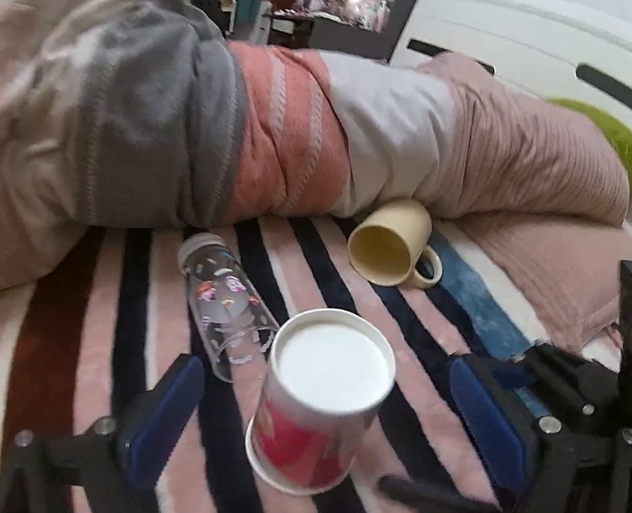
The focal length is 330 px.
How far does the camera sit from the bundled quilt at (169, 117)? Write missing for anything that's not in the picture. Answer: 24.2 cm
Find a striped blanket. Give the pixel, then the depth in cm. Write missing for anything that's not in the picture. Answer: (77, 347), 22.5 cm
Where along the depth axis is the surface at (297, 330), counting from the camera? Answer: 15.1 cm
Who's farther from the camera here, the surface at (201, 419) or the paper cup? Write missing for anything that's not in the picture. Answer: The surface at (201, 419)
